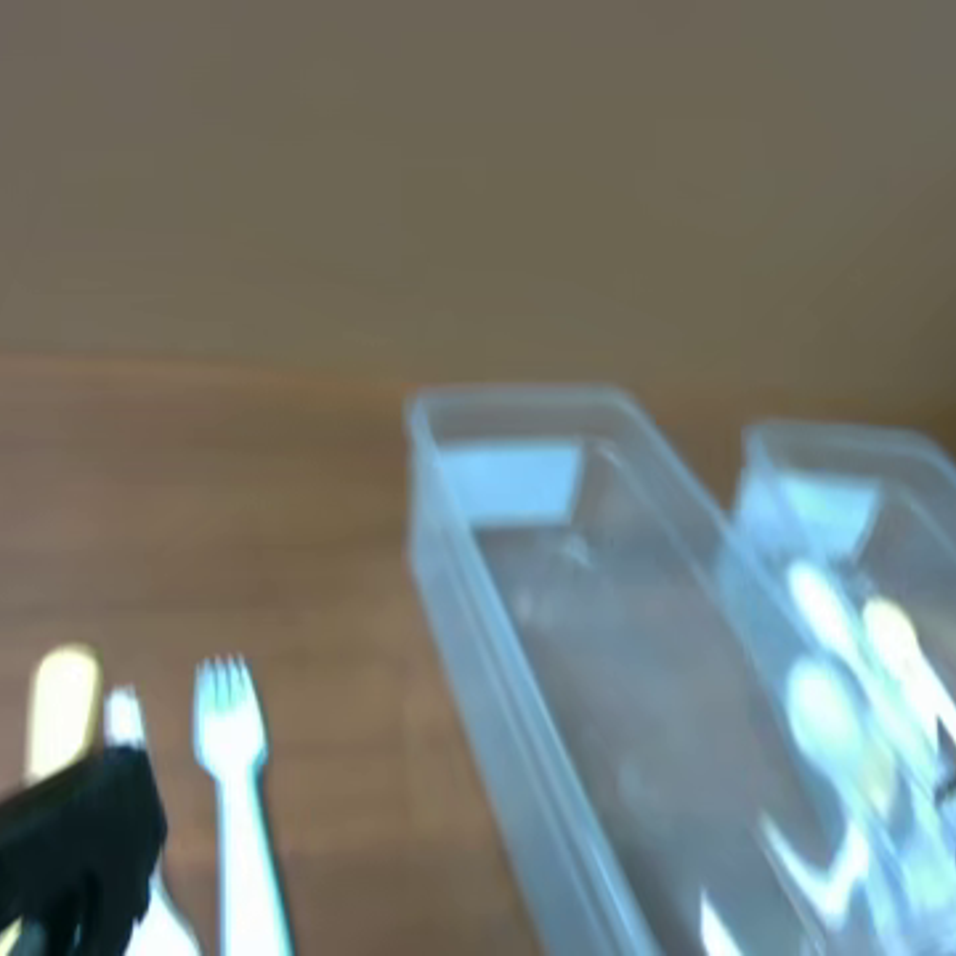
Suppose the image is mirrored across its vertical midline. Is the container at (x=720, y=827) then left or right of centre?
Left.
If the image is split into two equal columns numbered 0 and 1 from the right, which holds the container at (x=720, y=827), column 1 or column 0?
Column 0.
